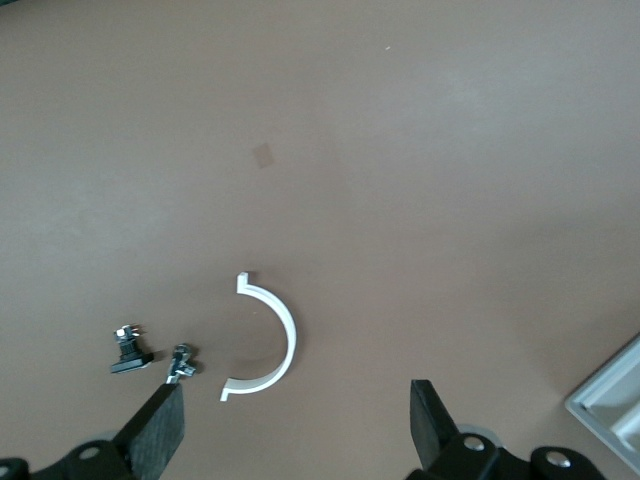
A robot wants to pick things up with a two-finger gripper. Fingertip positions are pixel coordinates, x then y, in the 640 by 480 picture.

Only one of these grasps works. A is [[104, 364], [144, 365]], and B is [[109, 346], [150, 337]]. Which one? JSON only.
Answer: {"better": "B", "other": "finger_hits_object"}

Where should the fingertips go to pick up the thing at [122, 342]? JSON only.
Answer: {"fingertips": [[115, 320], [136, 374]]}

